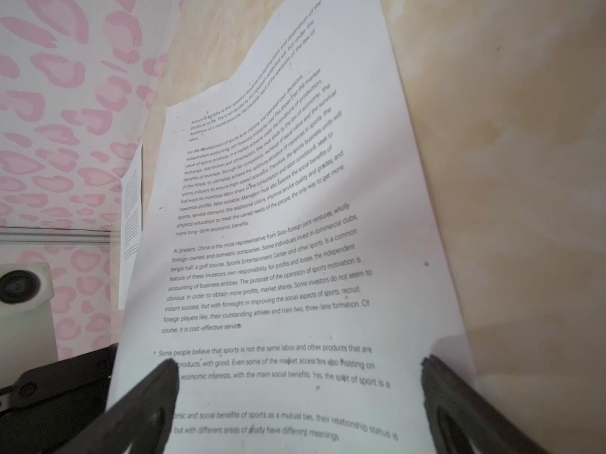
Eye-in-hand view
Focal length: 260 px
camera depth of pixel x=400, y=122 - 11cm
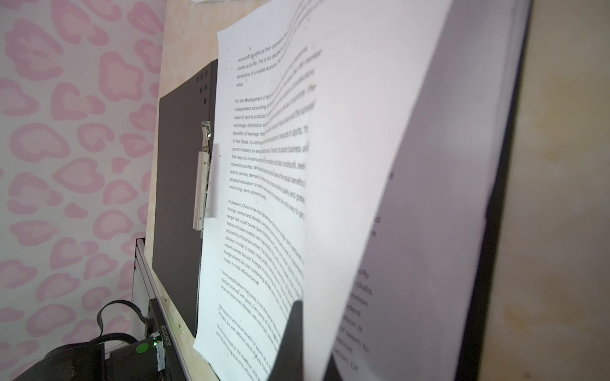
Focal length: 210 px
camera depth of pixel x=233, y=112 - 20cm
